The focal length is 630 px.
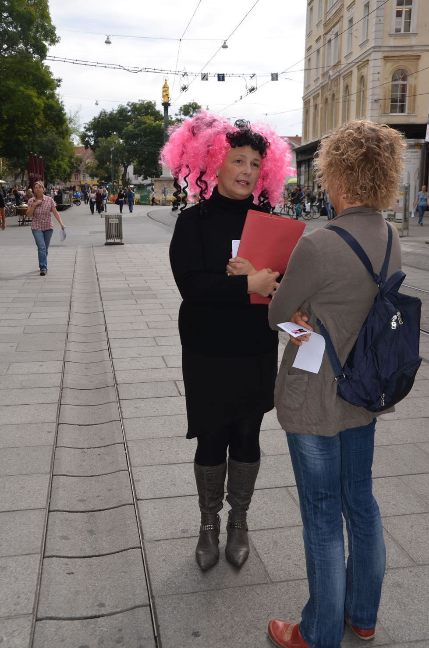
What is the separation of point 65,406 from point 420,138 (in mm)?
31838

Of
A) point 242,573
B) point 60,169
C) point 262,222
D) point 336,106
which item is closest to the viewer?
point 262,222

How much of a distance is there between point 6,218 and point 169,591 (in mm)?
34311

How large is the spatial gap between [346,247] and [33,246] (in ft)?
55.7

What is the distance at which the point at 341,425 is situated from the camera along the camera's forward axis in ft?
6.30

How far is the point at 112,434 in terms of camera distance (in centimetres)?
411

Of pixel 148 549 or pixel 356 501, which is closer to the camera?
pixel 356 501

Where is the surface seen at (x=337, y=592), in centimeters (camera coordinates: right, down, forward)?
(39, 85, 198)

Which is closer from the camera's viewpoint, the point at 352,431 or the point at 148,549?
the point at 352,431

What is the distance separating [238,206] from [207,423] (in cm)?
87

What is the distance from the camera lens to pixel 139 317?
7906 millimetres

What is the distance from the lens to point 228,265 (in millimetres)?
2316

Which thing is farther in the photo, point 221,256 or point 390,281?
point 221,256

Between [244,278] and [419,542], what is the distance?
150 centimetres

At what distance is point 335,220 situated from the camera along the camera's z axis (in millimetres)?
1878

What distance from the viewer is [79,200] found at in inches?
2403

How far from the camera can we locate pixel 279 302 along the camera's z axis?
1909mm

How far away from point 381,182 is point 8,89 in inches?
1307

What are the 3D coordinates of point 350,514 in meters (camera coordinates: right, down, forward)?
(0.45, 0.62, 2.05)

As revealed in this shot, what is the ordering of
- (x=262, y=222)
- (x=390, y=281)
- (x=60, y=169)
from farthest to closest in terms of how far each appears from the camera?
(x=60, y=169) > (x=262, y=222) > (x=390, y=281)

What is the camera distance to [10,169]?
68.6 metres

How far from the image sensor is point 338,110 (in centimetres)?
3772

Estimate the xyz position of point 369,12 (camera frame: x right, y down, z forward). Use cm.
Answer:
(784, -1576, 3180)
